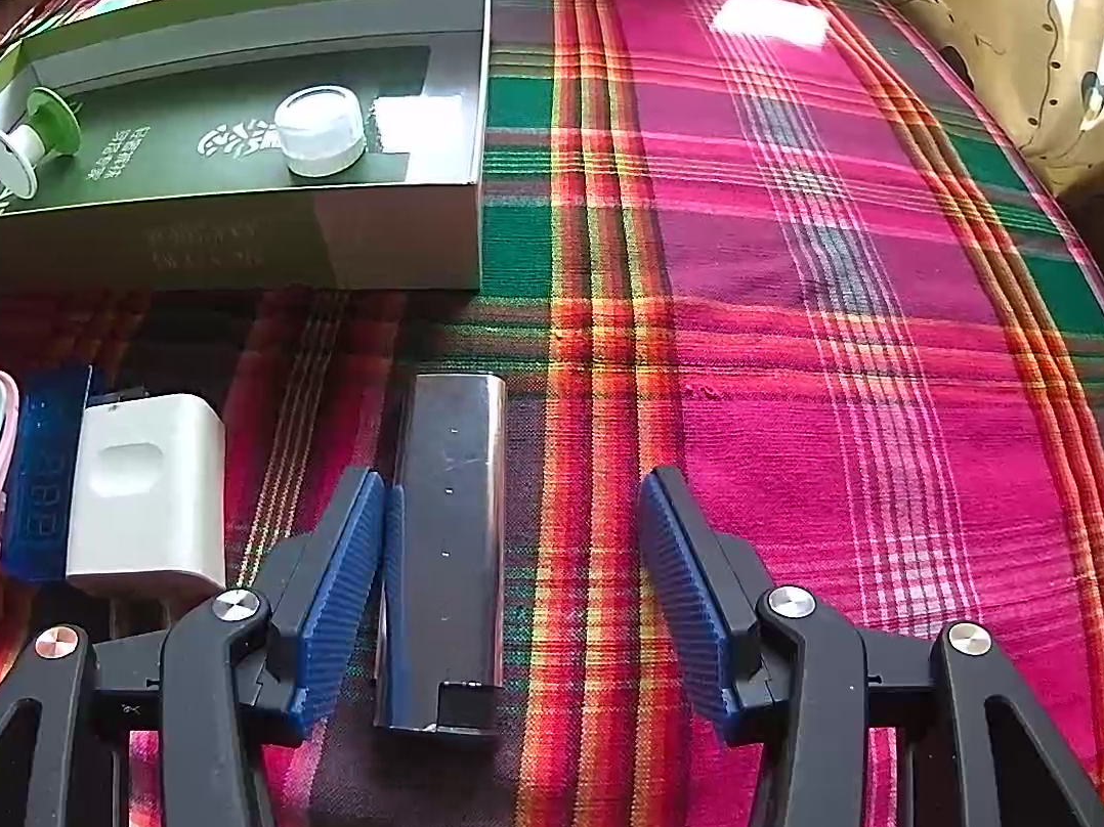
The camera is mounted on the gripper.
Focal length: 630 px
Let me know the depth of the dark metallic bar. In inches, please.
about 4.2 inches
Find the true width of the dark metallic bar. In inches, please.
about 0.8 inches
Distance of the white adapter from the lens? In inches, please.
about 4.2 inches
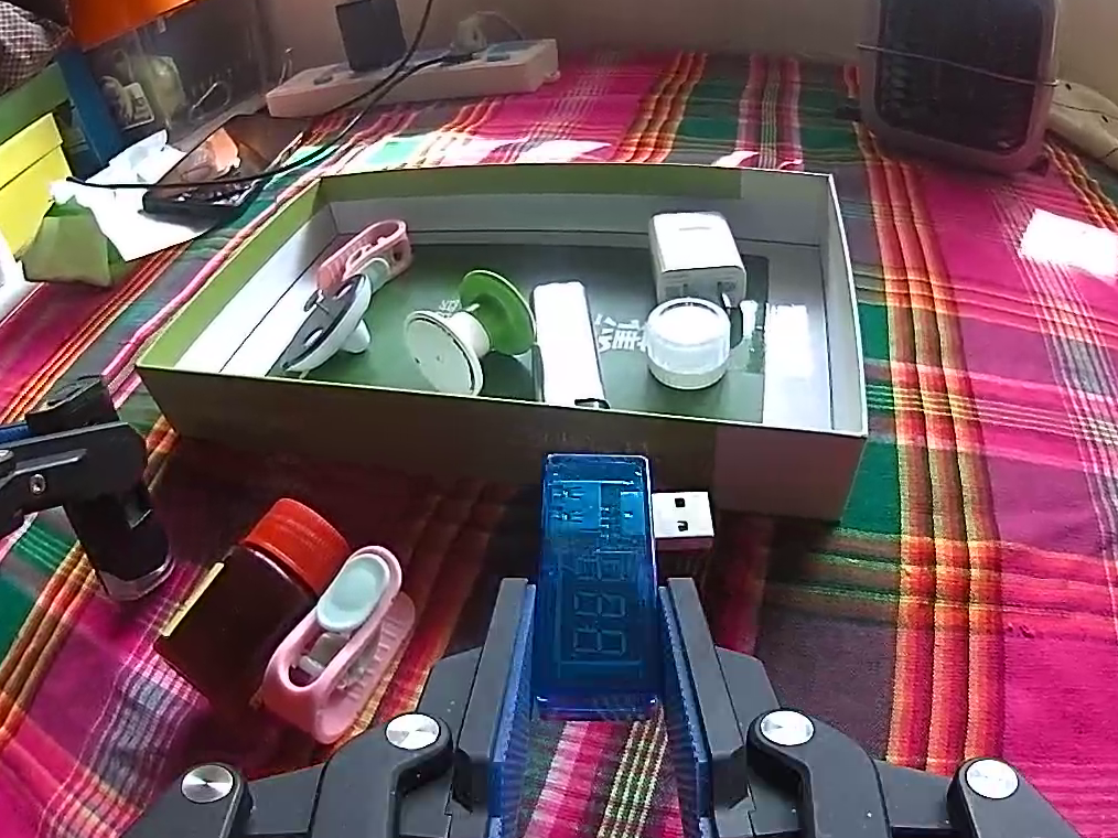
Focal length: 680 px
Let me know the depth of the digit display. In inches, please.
about 4.7 inches
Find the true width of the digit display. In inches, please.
about 0.9 inches
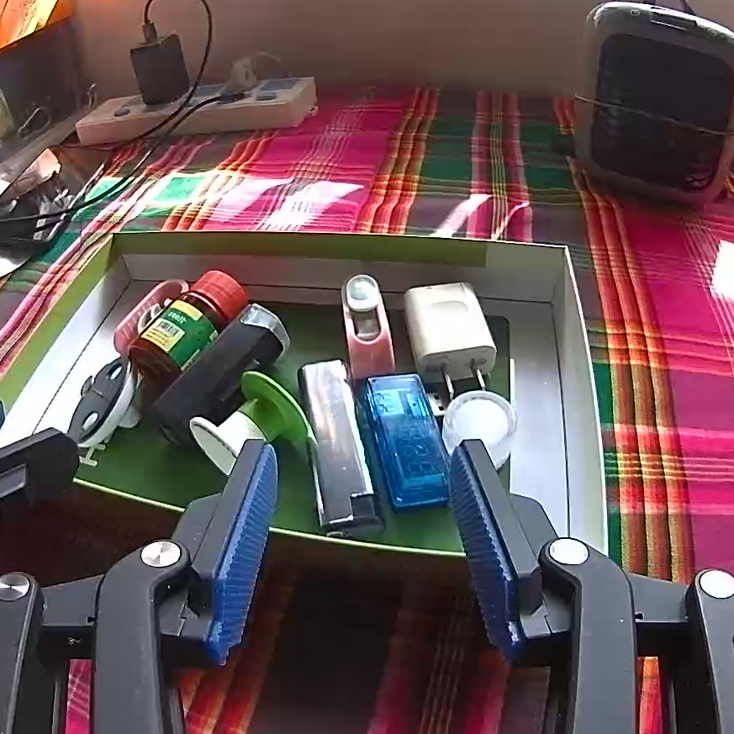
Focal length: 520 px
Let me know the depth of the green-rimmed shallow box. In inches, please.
about 7.0 inches
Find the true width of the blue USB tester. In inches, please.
about 1.0 inches
